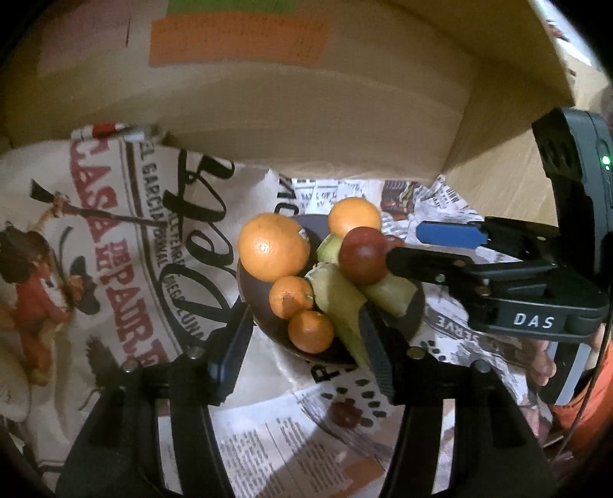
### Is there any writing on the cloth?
Yes, it has printed words.

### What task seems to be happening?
Handling produce on a plate with grippers.

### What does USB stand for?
Universal Serial Bus.

### How big is the depth gap between the dark round plate located at (249, 284) and point (124, 145) in millimeters? Leave out the unit.
78

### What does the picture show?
A gripper's black jaws reach toward a dark plate of orange, red and green produce on a printed cloth, with another gripper, marked DAS, at the right.

